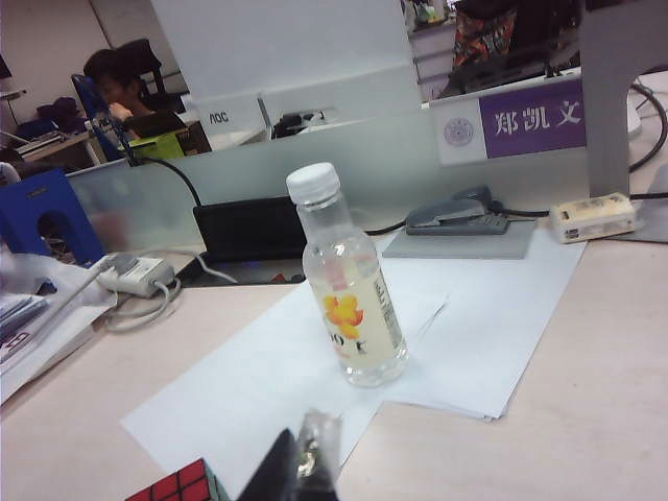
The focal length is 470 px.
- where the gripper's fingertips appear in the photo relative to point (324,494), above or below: above
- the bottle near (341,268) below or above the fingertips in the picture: above
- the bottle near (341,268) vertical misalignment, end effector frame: 5 in down
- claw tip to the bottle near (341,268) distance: 11 in
